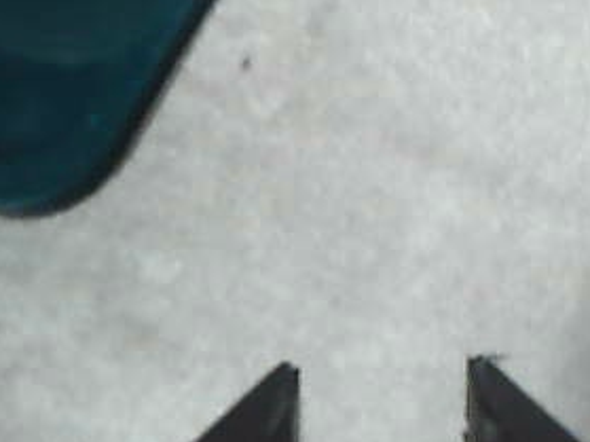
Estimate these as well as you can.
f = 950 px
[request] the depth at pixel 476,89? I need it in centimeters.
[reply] 24.5 centimeters
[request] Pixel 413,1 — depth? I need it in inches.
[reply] 10.1 inches
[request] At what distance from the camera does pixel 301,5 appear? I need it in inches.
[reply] 10.2 inches
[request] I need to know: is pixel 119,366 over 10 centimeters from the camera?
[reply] Yes
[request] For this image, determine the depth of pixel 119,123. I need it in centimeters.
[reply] 25.0 centimeters
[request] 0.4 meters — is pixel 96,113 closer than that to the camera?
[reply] Yes
